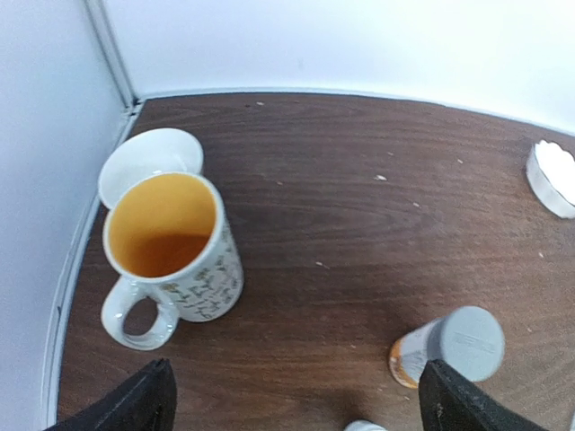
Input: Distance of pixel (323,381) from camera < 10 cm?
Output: no
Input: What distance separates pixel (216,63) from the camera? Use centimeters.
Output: about 43.1 cm
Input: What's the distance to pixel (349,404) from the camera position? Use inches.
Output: about 9.3 in
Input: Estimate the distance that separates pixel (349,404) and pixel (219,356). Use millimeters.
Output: about 126 mm
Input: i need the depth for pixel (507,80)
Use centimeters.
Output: about 42.3 cm
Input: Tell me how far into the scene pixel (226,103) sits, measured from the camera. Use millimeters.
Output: about 434 mm
